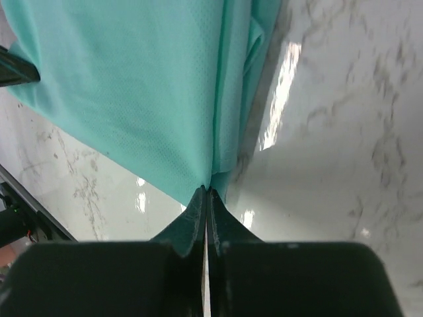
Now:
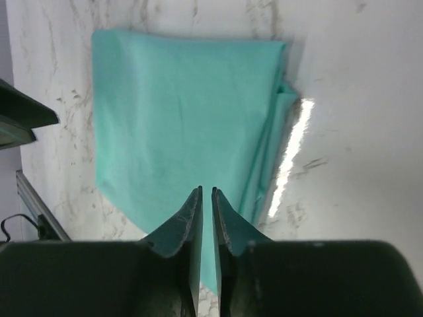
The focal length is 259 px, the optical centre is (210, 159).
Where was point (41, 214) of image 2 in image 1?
[5, 182]
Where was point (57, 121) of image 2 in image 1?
out of view
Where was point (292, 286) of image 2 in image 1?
on the gripper
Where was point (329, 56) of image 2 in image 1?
out of view
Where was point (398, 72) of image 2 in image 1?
out of view
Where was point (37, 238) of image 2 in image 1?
[8, 211]
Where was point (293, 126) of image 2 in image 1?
out of view
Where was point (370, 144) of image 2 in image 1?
out of view
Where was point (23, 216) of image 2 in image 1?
out of view
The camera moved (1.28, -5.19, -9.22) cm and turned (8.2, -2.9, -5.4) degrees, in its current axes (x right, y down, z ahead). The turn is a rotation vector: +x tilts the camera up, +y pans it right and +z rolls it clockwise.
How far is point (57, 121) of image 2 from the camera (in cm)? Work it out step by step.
Match in image 1: out of view, so can't triangulate
Estimated depth: about 25.5 cm
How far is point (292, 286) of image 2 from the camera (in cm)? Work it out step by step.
Match in image 1: it moves with the camera, so can't triangulate
Estimated depth: about 3.4 cm
